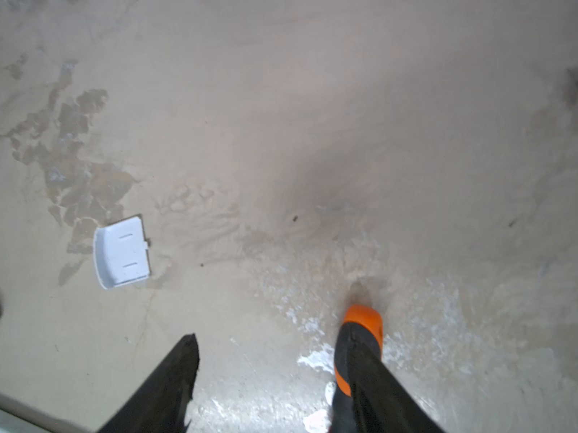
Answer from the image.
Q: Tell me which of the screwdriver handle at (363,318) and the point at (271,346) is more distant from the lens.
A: the point at (271,346)
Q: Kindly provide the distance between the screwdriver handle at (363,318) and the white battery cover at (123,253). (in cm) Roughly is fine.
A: roughly 19 centimetres
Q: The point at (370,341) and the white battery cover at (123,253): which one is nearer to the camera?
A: the point at (370,341)
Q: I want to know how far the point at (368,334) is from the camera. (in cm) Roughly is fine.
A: roughly 14 centimetres
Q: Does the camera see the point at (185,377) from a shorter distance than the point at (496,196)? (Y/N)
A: Y
